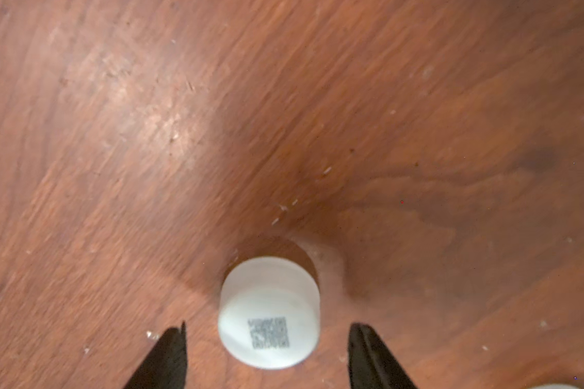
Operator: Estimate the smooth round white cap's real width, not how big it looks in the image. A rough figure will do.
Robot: 3 cm
